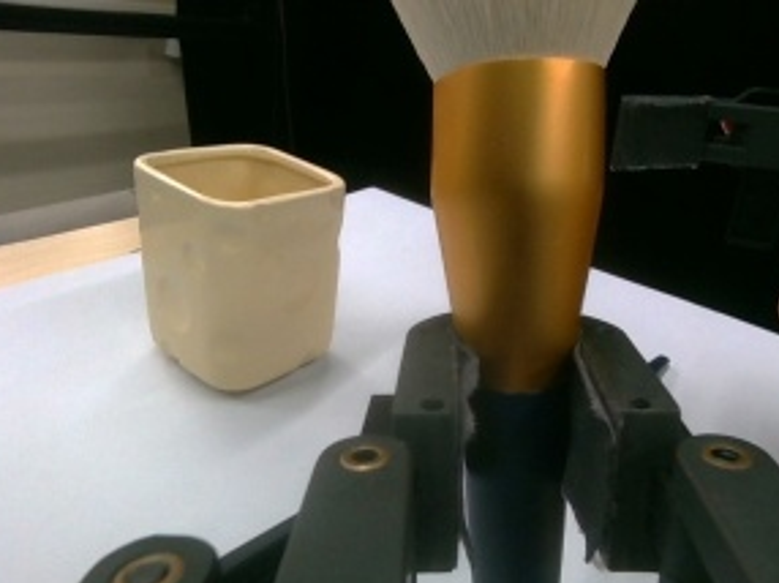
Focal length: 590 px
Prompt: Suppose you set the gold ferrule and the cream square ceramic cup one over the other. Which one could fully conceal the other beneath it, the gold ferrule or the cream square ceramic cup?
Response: The cream square ceramic cup

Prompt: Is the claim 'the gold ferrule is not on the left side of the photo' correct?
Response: Yes

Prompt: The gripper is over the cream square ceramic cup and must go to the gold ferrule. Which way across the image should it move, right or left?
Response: Right

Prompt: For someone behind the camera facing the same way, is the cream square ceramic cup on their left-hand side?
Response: Yes

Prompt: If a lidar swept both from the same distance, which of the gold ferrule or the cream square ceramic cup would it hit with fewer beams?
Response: The gold ferrule

